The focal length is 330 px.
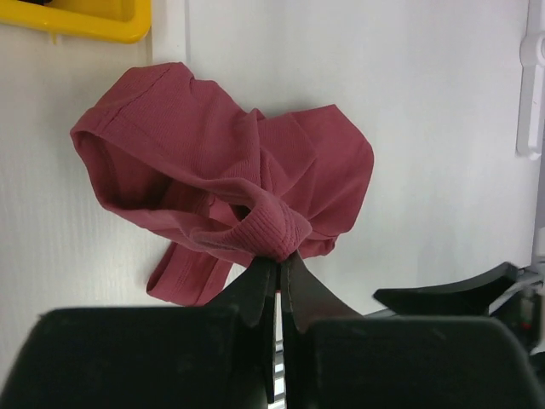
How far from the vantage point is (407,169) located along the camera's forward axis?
0.47 meters

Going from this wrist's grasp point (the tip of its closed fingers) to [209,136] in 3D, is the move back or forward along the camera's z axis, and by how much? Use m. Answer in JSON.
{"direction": "forward", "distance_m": 0.116}

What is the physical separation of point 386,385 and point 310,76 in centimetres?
38.0

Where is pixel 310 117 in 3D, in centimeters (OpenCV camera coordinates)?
(3.4, -9.0, 34.1)

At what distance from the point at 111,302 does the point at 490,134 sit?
1.981 ft

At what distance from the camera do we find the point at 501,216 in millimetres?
598

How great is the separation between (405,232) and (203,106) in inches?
13.48

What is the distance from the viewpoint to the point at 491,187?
573 mm

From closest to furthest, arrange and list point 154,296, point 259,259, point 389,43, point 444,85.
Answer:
point 259,259 < point 154,296 < point 389,43 < point 444,85

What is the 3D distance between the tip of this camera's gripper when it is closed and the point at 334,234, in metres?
0.23

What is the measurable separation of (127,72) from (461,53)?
47.5 cm

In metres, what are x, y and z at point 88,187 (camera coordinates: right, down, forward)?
(-0.161, -0.015, 0.282)

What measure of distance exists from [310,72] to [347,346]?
0.38 meters

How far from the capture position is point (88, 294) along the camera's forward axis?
291 mm

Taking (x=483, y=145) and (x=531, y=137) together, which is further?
(x=531, y=137)

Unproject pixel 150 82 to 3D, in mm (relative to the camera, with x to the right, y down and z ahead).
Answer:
(-97, -94, 253)

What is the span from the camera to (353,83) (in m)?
0.40

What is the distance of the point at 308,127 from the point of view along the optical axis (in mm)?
335

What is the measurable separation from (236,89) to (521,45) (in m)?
0.54

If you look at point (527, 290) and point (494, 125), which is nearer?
point (527, 290)

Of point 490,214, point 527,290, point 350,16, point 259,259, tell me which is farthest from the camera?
point 490,214

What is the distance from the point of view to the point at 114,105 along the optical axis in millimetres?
232

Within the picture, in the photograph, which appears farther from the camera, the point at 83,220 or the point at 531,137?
the point at 531,137

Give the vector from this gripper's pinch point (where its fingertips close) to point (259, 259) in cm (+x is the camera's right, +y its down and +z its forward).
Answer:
(-0.7, 0.0, -3.3)

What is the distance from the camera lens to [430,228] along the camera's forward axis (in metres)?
0.51

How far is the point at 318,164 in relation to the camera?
1.087 feet

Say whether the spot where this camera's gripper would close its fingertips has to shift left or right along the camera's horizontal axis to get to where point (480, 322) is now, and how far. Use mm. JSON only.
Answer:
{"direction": "right", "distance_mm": 20}
